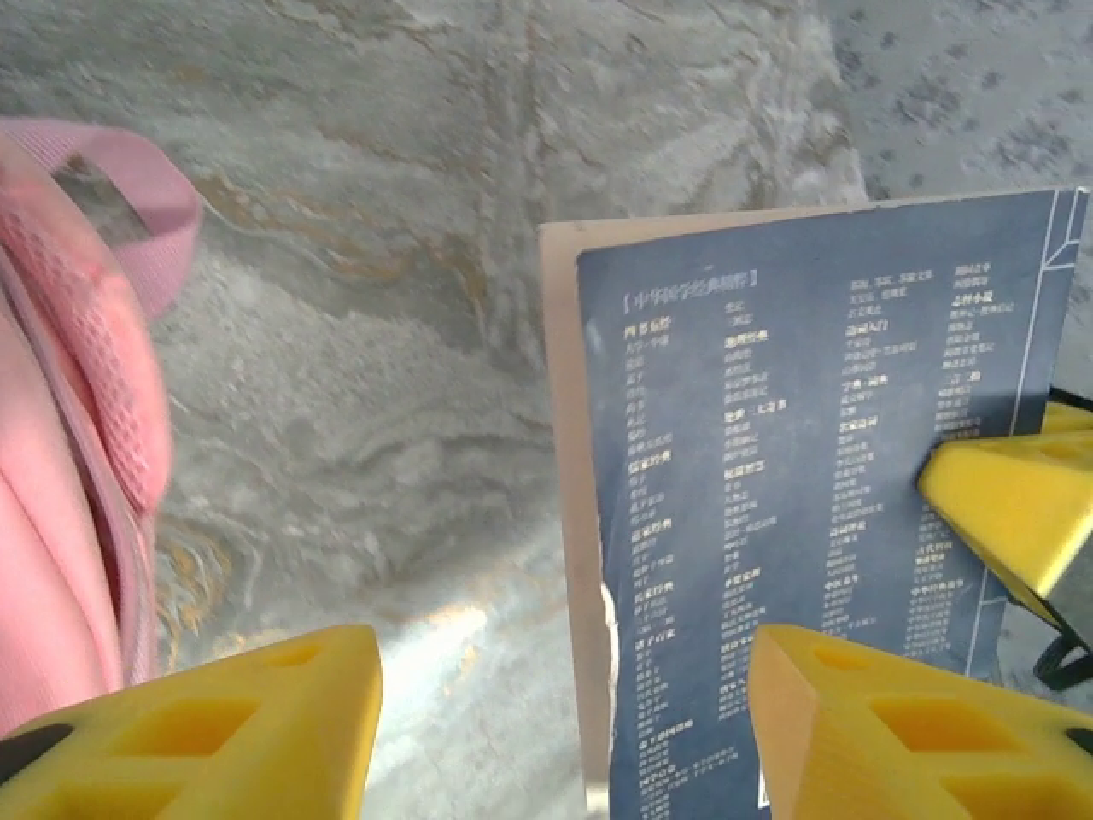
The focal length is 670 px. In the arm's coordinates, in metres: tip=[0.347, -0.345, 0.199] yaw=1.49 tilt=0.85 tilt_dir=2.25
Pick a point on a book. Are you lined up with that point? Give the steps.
Book: pixel (764, 371)
Going straight down, the gripper lands at: (233, 549)
Offset right in the image ≈ 0.064 m
Offset up in the image ≈ 0.048 m
Image right, in the arm's axes = (cos(yaw), sin(yaw)) = (cos(1.49), sin(1.49)) = (0.081, 0.997)
Image up, in the arm's axes = (-sin(yaw), cos(yaw)) = (-0.997, 0.081)
Move = offset right × image right + offset up × image up = 0.064 × (0.081, 0.997) + 0.048 × (-0.997, 0.081) = (-0.043, 0.068) m
Target = tip + move = (0.347, -0.345) + (-0.043, 0.068) = (0.304, -0.277) m
Length of the move = √((-0.043)² + 0.068²) = 0.080 m
Lined up (within 0.02 m)? 0.080 ≥ 0.02, so no
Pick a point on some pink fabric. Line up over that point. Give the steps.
Pink fabric: pixel (86, 426)
Going straight down, the gripper lands at: (233, 549)
Offset right in the image ≈ -0.049 m
Offset up in the image ≈ 0.037 m
Image right, in the arm's axes = (cos(yaw), sin(yaw)) = (cos(1.49), sin(1.49)) = (0.081, 0.997)
Image up, in the arm's axes = (-sin(yaw), cos(yaw)) = (-0.997, 0.081)
Move = offset right × image right + offset up × image up = -0.049 × (0.081, 0.997) + 0.037 × (-0.997, 0.081) = (-0.041, -0.046) m
Target = tip + move = (0.347, -0.345) + (-0.041, -0.046) = (0.306, -0.391) m
Length of the move = √((-0.041)² + (-0.046)²) = 0.062 m
Lined up to begin with (within 0.02 m)? 0.062 ≥ 0.02, so no
